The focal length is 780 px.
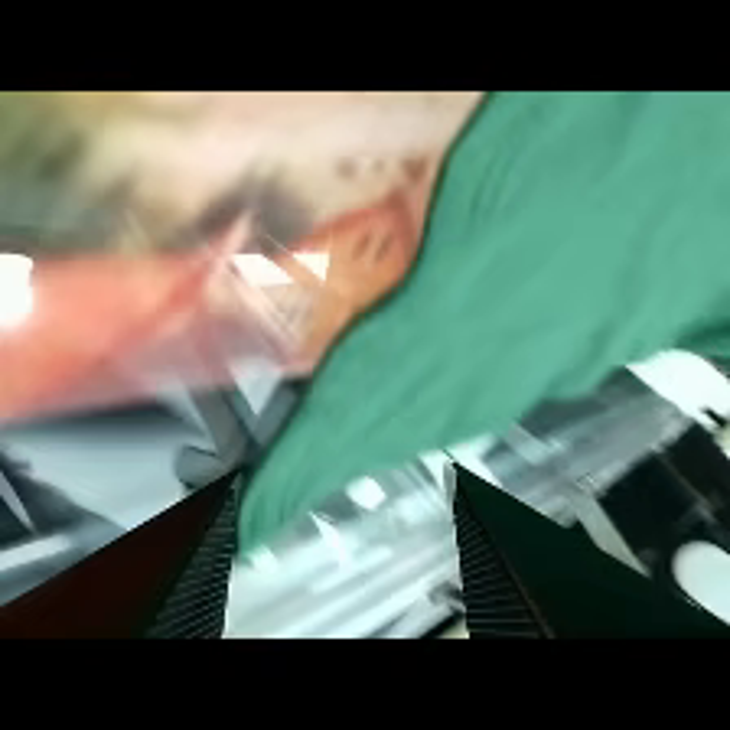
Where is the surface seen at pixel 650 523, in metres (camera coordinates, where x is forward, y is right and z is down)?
(0.735, 0.291, 0.137)

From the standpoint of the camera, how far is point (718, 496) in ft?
2.439

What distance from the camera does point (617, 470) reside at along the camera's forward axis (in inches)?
28.46

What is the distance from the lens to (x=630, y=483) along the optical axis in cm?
74.7

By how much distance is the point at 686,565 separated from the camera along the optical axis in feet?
2.374

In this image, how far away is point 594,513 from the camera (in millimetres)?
613

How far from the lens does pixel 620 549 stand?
600mm

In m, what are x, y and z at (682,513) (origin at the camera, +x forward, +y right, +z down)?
(0.732, 0.320, 0.127)

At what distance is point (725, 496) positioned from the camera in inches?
29.12

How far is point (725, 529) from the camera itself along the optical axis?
2.379ft

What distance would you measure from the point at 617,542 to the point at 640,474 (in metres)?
0.168

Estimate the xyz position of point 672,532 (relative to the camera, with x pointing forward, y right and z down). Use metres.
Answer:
(0.728, 0.310, 0.145)

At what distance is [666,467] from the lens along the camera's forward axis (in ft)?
2.493
